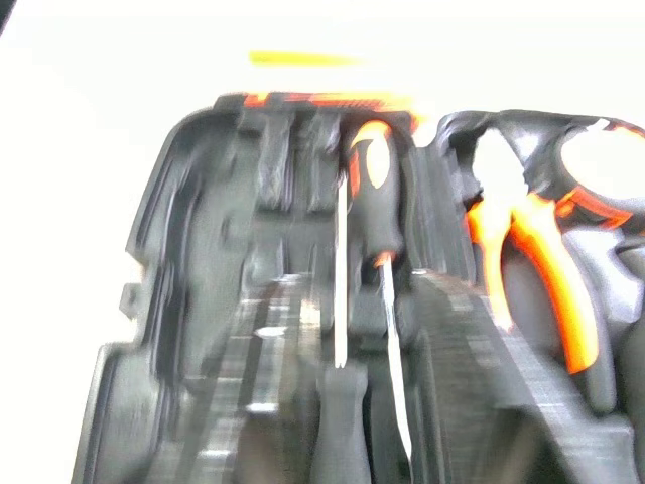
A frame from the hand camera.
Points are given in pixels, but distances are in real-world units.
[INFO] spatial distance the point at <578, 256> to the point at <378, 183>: 10.1 cm
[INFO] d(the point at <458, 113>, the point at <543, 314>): 12.0 cm
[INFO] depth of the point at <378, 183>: 20.4 cm
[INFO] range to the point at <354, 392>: 15.9 cm
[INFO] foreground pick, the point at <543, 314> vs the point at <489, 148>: The point at <543, 314>
